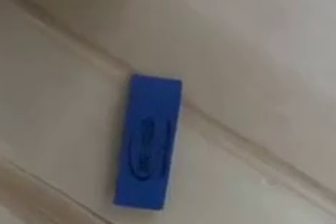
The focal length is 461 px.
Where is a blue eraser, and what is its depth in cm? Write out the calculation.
Position in the image: (148, 142)
Endpoints: (138, 207), (157, 76)
Apparent span = √((157 − 138)² + (207 − 76)²) = 132 px
Actual span ≈ 5.0 cm
Distance from the camera = focal length × actual span ÷ apparent span = 461 × 5.0 ÷ 132 = 17.5 cm
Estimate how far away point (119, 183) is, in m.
0.178
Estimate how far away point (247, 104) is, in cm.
17.6
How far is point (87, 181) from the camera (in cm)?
18.2
